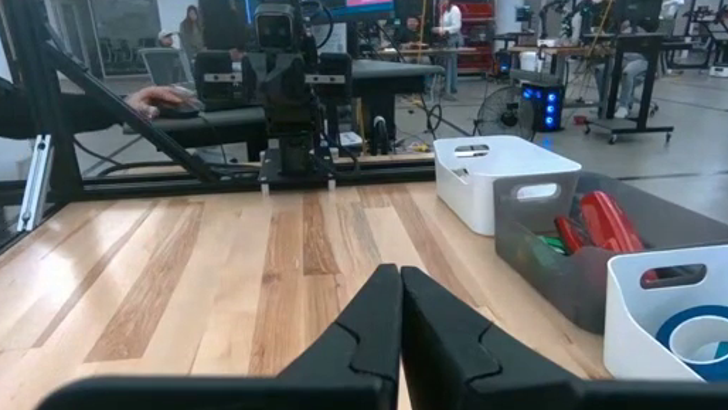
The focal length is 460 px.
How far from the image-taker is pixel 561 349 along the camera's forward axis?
0.371 meters

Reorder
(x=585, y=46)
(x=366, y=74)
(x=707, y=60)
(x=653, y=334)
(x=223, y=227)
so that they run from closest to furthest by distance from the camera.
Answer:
(x=653, y=334) < (x=223, y=227) < (x=366, y=74) < (x=585, y=46) < (x=707, y=60)

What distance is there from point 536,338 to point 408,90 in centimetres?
92.8

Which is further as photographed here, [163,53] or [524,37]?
[524,37]

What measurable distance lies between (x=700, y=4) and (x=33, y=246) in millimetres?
6487

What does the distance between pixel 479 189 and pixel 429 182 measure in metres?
0.224

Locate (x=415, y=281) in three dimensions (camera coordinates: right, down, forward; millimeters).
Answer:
(10, 15, 94)

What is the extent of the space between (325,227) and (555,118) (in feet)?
14.672

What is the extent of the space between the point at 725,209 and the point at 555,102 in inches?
78.73

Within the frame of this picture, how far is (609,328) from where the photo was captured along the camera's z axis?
0.339 m

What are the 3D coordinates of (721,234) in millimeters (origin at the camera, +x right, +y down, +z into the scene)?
(300, 25, 389)

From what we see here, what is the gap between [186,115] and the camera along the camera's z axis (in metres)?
0.992

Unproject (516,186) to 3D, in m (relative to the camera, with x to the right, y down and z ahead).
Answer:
(0.175, -0.021, 0.534)

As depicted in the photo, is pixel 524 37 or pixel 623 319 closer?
pixel 623 319

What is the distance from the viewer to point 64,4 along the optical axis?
410.3cm

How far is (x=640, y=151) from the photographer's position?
400.1cm

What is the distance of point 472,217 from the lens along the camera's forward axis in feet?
1.900

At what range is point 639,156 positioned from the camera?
3.818m

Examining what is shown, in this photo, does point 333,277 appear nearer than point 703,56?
Yes

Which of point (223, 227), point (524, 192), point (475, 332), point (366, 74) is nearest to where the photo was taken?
point (475, 332)

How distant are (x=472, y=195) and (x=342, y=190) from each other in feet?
0.797

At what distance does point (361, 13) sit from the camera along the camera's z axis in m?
1.021

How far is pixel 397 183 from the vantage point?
777 mm
